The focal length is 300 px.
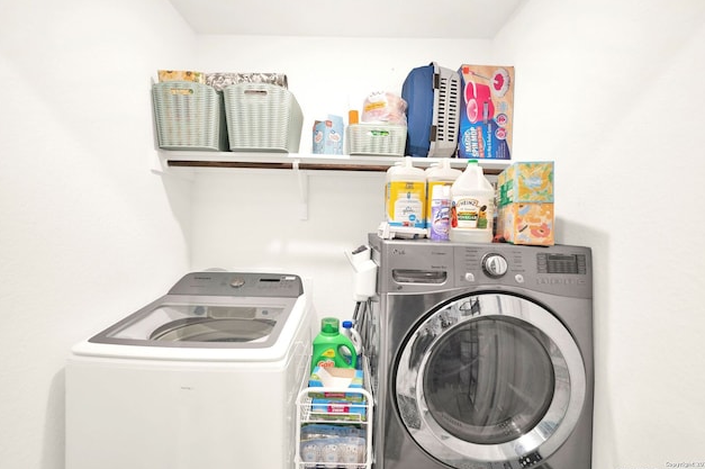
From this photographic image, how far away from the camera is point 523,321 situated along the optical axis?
1.07 metres

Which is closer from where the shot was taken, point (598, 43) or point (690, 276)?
point (690, 276)

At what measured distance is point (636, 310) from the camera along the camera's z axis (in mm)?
907

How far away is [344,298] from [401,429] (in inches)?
36.0

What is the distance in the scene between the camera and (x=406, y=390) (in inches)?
41.5

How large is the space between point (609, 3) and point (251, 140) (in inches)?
56.4

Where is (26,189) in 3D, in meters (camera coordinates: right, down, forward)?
(-0.96, -0.13, 0.88)

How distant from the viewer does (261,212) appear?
1898 millimetres

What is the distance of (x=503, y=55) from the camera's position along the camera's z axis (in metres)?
1.71

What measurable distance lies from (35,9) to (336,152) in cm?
112

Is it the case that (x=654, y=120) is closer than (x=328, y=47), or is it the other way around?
(x=654, y=120)

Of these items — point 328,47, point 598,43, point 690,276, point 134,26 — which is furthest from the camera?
point 328,47

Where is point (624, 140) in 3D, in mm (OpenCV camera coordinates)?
(857, -298, 956)

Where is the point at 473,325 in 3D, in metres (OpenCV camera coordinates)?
(0.44, 0.33, 1.11)

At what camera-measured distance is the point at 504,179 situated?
1227 mm

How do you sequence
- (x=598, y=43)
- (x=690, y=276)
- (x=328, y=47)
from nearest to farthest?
(x=690, y=276) < (x=598, y=43) < (x=328, y=47)

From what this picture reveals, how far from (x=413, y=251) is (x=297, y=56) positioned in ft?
4.92

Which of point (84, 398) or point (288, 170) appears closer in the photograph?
point (84, 398)

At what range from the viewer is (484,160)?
1489 mm

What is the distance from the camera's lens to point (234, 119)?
141 cm

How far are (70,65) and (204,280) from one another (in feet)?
3.27

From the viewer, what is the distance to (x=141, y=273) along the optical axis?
1.39m

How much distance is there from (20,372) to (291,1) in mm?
1863
